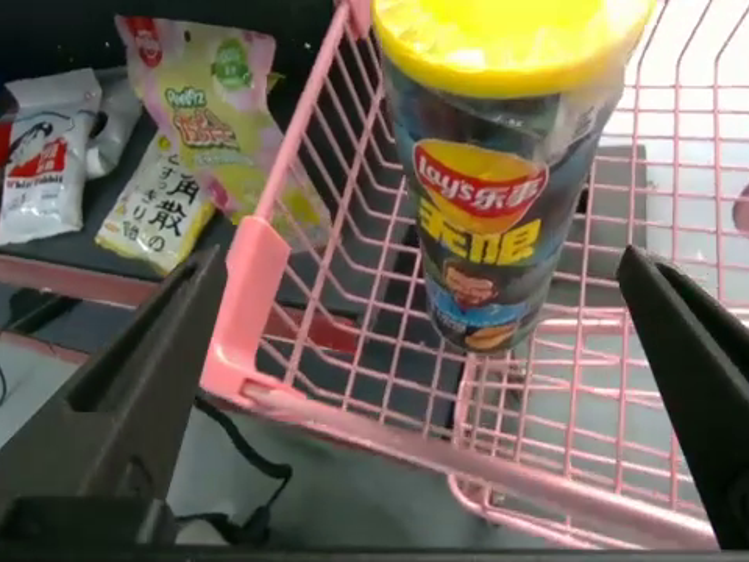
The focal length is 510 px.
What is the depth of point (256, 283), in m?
0.22
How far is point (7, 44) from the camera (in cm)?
73.2
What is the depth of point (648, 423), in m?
0.82
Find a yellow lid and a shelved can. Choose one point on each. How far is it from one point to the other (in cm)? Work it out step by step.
Yellow lid: pixel (478, 47), depth ~ 11.2 cm
Shelved can: pixel (504, 69), depth ~ 10.9 cm
Difference in the image plane ~ 0.8 cm
Depth difference = 11.2 - 10.9 = 0.3 cm
Distance = sqrt(difference in the image plane**2 + depth difference**2) = sqrt(0.8**2 + 0.3**2) = 0.9 cm
